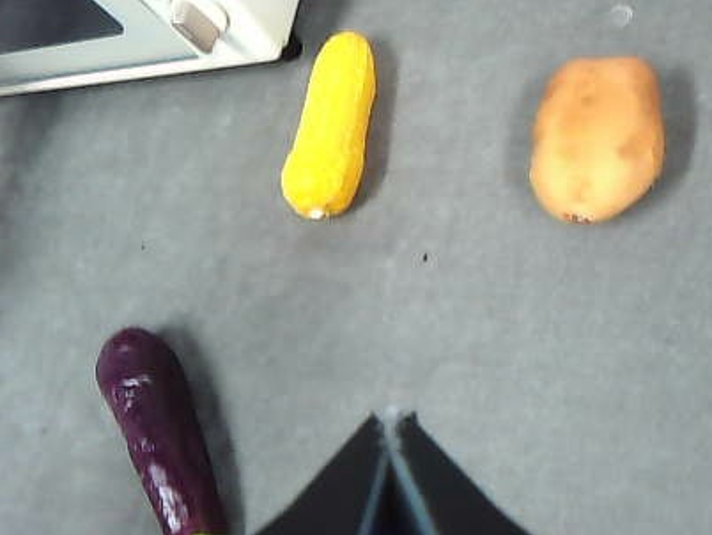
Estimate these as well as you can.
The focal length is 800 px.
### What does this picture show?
It shows a corn cob, a potato and an eggplant spread out on a grey surface, with part of a white appliance in the corner and a dark gripper at the bottom.

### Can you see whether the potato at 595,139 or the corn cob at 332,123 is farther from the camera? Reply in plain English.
The corn cob is the farther one.

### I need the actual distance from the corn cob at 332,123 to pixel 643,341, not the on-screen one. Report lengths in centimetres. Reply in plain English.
Around 21.9cm, point to point.

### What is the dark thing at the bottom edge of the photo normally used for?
It looks like a gripper, which is used for grasping and picking up objects.

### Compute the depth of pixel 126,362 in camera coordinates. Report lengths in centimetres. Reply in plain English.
Depth: 46.9cm.

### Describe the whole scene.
A grey surface holds a yellow corn cob near the top, a tan potato at the upper right and a shiny purple eggplant at the lower left, partly cut off by the bottom edge. Part of a white appliance with a knob and a dark panel shows in the top left corner. The dark tips of a gripper point in from the bottom.

